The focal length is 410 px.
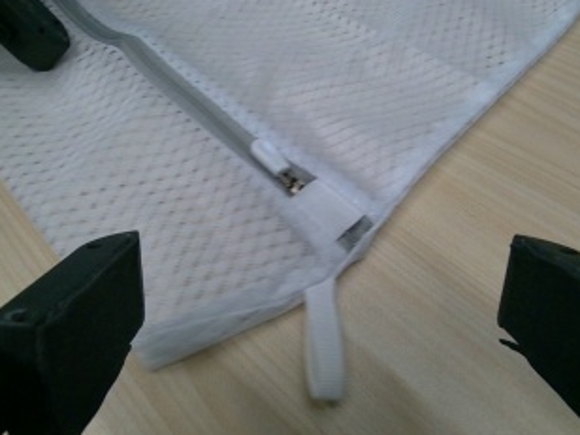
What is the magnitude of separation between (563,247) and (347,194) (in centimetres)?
9.2

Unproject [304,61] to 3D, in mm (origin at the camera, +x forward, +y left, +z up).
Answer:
(215, -7, 82)

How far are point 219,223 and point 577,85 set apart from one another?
195mm

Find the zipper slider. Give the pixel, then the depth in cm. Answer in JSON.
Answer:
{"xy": [292, 181], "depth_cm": 17.2}

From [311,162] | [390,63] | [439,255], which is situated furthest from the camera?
[390,63]

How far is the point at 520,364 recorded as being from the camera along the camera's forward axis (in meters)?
0.133

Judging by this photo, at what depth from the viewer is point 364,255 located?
0.154 meters

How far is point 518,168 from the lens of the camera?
0.179 metres

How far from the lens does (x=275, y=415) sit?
123 millimetres

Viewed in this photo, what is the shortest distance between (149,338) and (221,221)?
5.1cm

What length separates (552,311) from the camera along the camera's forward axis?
79mm

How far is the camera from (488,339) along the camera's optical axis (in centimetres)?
13.7

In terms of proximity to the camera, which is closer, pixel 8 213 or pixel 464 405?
pixel 464 405

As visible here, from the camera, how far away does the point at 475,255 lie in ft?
0.508

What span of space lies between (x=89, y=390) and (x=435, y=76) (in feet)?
0.679

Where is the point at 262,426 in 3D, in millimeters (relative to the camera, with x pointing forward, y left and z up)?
(121, 8, -62)

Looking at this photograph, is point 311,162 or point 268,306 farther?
point 311,162

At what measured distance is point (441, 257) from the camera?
154 millimetres
